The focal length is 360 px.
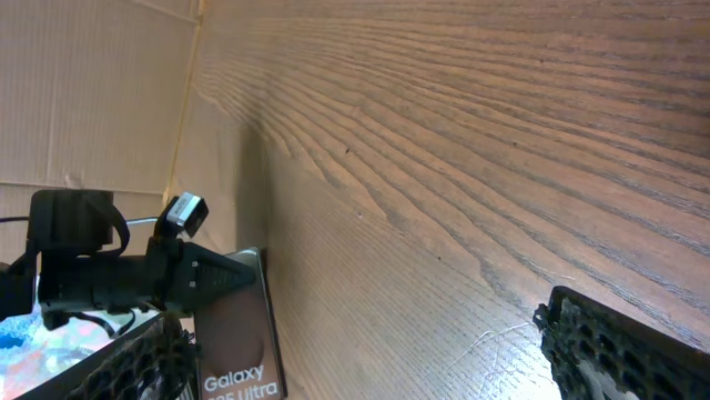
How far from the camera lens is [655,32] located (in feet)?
0.470

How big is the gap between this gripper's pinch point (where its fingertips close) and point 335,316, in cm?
21.0

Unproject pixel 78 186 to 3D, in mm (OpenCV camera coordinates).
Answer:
(-557, -25, 726)

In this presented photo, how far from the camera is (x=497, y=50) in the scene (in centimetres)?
19.8

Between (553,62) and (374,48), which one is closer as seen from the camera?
(553,62)

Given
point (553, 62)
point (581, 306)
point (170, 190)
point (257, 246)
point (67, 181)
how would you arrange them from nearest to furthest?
point (581, 306) → point (553, 62) → point (257, 246) → point (67, 181) → point (170, 190)

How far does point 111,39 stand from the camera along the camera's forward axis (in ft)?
2.166

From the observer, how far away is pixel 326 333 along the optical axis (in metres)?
0.303

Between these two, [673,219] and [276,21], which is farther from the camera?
[276,21]

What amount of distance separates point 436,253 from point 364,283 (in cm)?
7.2

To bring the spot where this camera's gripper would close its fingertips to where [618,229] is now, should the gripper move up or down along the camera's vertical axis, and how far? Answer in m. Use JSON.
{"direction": "up", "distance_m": 0.022}

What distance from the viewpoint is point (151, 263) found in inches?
13.34

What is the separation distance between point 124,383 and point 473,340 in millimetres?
173

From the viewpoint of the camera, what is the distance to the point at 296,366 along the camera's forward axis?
336 millimetres

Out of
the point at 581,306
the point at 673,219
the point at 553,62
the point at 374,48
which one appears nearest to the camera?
the point at 581,306

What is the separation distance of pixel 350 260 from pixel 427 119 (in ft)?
0.407

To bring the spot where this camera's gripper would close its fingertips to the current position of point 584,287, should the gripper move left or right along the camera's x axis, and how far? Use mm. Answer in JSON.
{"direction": "right", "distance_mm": 102}

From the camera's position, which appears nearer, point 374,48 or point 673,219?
point 673,219

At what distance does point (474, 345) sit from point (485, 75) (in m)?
0.150

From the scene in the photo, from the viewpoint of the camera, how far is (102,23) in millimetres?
645

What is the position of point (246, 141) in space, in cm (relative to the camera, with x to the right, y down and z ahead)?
(-13.9, -7.5, 47.6)

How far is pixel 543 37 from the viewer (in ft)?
0.585

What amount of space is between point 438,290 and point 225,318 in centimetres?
25.1

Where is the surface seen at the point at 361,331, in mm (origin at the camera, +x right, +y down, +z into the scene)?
(7, 100, 269)

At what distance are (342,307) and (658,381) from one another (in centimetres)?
24.2

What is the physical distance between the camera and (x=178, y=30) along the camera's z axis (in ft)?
2.327

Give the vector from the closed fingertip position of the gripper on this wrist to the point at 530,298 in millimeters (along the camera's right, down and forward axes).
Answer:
(87, 14, 79)
